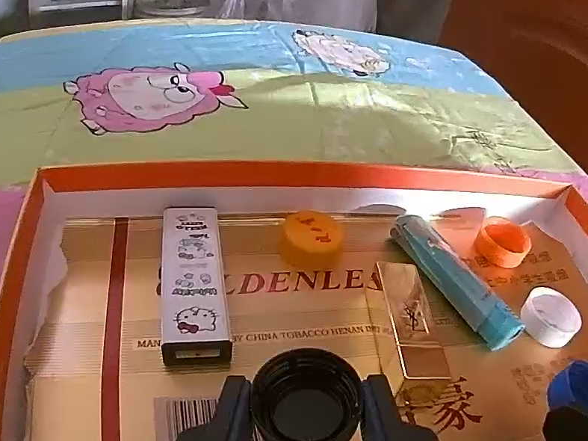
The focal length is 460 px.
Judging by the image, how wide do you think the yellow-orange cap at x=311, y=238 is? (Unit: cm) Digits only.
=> 2.9
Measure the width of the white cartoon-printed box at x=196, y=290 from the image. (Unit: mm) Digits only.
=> 24
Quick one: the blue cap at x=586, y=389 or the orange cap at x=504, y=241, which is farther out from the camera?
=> orange cap
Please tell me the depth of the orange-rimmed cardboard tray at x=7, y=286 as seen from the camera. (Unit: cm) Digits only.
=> 13.5
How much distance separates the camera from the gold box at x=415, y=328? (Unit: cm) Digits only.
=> 16.4
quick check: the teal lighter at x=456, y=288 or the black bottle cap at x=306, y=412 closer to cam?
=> black bottle cap
